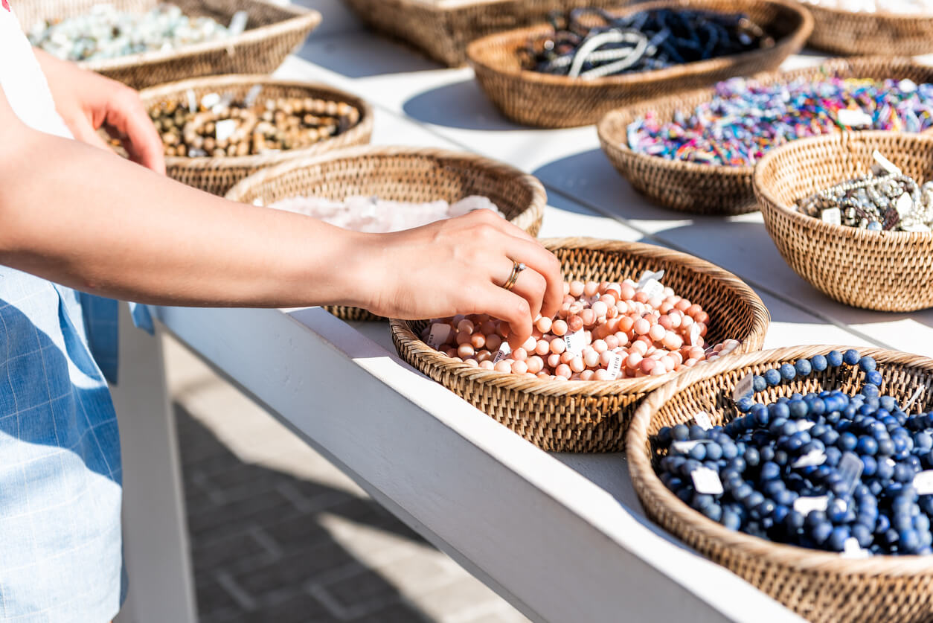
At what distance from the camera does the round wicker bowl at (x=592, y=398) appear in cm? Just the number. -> 105.0
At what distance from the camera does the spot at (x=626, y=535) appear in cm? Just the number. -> 93.6
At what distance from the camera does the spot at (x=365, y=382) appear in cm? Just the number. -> 113.5
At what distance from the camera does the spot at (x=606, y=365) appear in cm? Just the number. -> 112.5
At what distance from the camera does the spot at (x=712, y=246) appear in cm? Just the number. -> 138.1
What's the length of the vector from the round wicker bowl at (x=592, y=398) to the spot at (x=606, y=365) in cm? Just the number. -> 7.9
